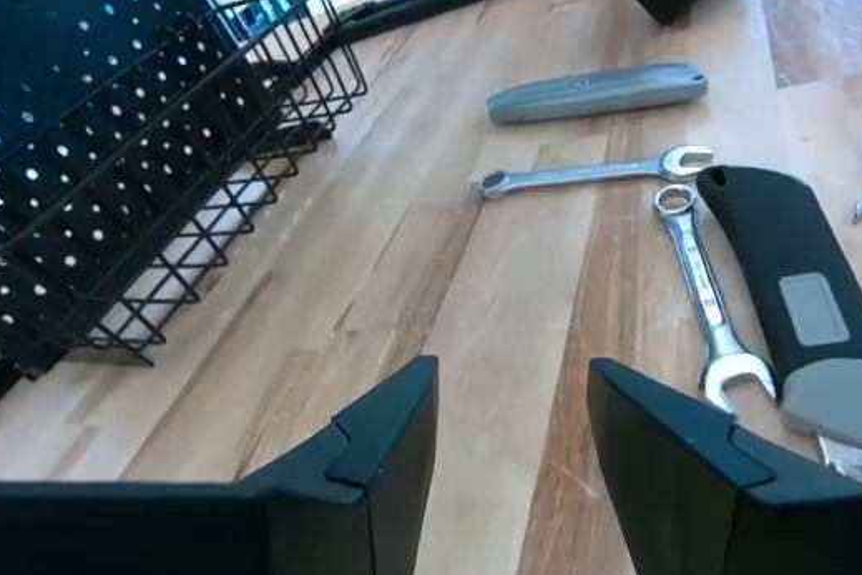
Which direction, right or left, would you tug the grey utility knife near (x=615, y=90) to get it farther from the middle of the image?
right
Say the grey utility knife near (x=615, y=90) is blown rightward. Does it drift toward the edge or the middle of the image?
the edge
